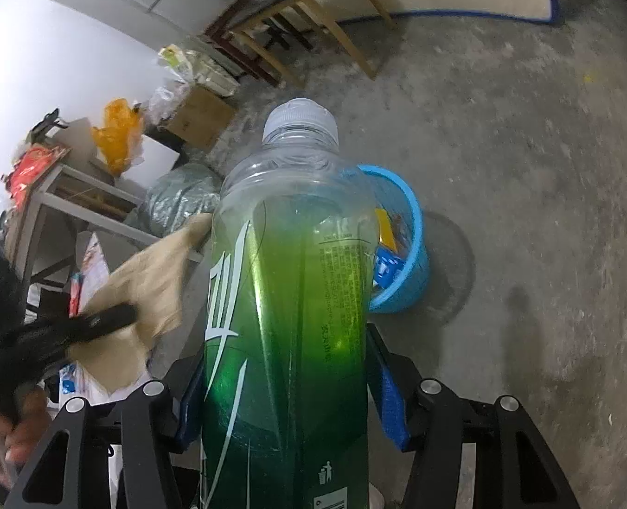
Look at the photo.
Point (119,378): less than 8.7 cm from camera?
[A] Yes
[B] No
[B]
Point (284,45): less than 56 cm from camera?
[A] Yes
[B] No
[B]
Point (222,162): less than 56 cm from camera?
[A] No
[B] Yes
[A]
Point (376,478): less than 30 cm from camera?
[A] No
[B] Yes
[A]
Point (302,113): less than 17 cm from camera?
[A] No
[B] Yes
[B]
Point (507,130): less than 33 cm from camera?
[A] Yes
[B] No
[B]
